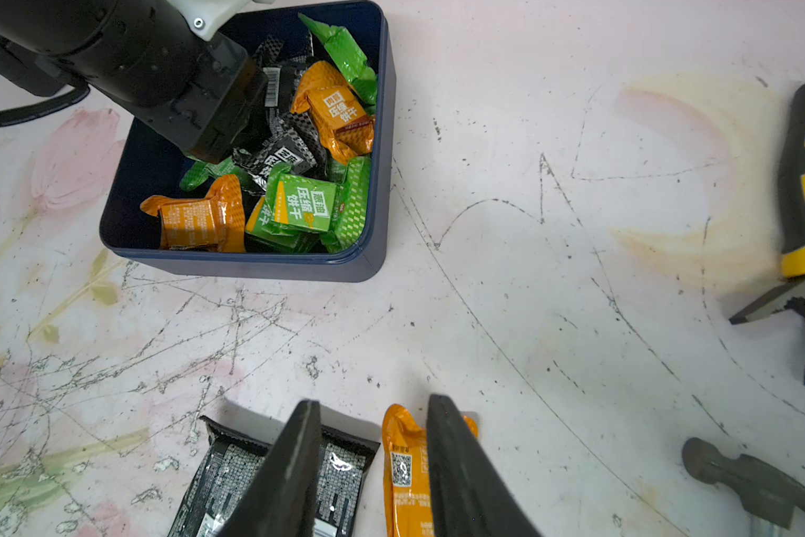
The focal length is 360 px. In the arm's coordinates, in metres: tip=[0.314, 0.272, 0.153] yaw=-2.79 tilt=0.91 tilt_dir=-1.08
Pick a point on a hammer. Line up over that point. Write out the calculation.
Hammer: at (755, 481)
Going straight down, the gripper lands at: (405, 407)
Gap right in the image ≈ 0.161 m
Gap up in the image ≈ -0.027 m
Image right, in the arm's axes = (cos(yaw), sin(yaw)) = (cos(-2.79), sin(-2.79)) = (-0.939, -0.344)
Image up, in the arm's axes = (-sin(yaw), cos(yaw)) = (0.344, -0.939)
Move = gap right · image right + gap up · image up = 0.161 · (-0.939, -0.344) + (-0.027) · (0.344, -0.939) = (-0.160, -0.030) m
Goal = tip + move = (0.314, 0.272) + (-0.160, -0.030) = (0.154, 0.242) m
Length of the move = √((-0.160)² + (-0.030)²) = 0.163 m
Lined up to begin with (within 0.02 m)? 0.163 ≥ 0.02, so no
